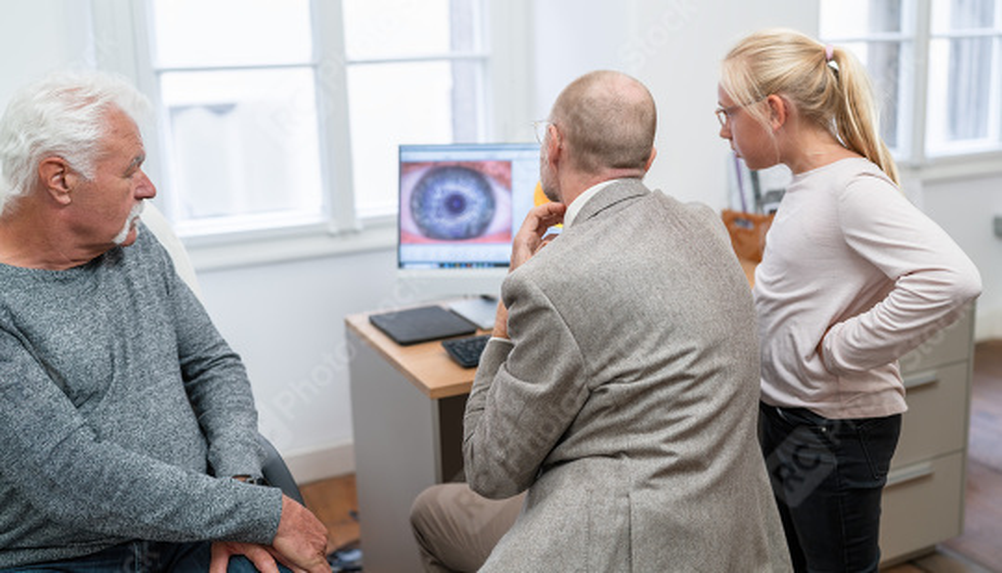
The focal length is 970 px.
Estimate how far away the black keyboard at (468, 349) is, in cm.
220.5
